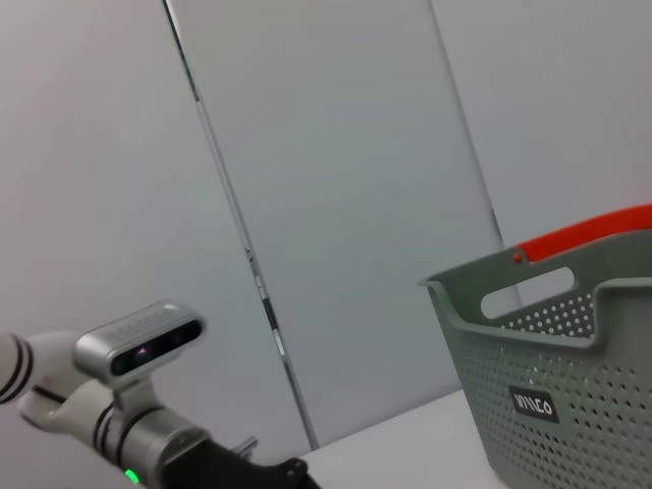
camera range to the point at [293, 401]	853 millimeters.
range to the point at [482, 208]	918 millimeters.
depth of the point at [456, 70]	891 millimeters.
